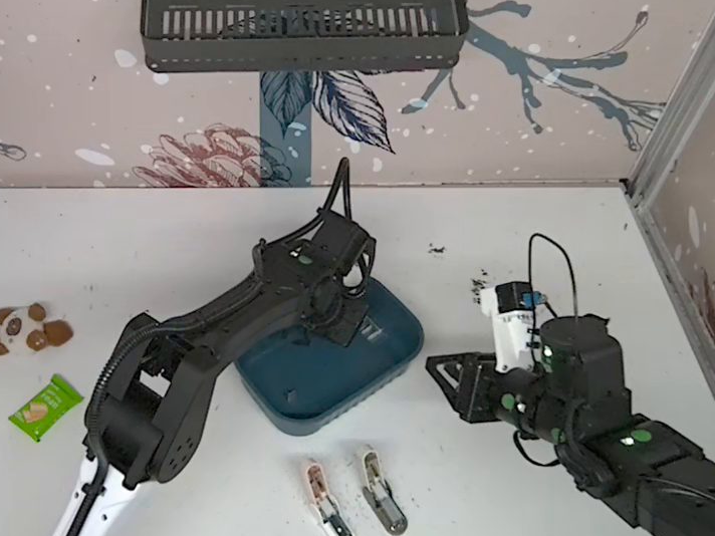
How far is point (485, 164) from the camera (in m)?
1.248
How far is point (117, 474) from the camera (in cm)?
64.2
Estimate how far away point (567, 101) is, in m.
1.155
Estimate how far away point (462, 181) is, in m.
1.281
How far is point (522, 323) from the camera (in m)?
0.739
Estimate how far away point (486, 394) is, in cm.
74.1
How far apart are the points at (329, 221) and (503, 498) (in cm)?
40.2
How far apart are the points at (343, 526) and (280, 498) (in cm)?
8.5
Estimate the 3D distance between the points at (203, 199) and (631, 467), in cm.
82.2
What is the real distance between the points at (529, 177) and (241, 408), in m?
0.664
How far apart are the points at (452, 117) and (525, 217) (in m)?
0.203
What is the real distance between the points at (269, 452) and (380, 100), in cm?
57.2
